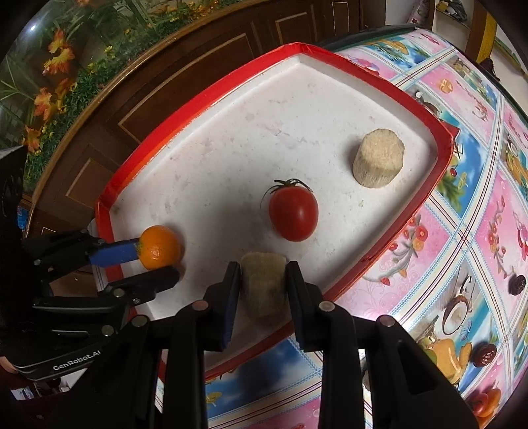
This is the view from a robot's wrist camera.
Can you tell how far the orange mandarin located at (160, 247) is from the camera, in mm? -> That's 124 mm.
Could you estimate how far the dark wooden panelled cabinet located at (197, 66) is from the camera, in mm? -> 628 mm.
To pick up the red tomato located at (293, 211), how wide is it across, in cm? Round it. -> Looks like 3 cm.
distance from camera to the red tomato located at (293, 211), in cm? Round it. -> The red tomato located at (293, 211) sits about 11 cm away.
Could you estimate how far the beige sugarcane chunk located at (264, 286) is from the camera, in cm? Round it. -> Estimated at 10 cm.
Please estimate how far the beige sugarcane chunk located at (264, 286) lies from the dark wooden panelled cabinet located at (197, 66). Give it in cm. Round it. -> The distance is about 88 cm.
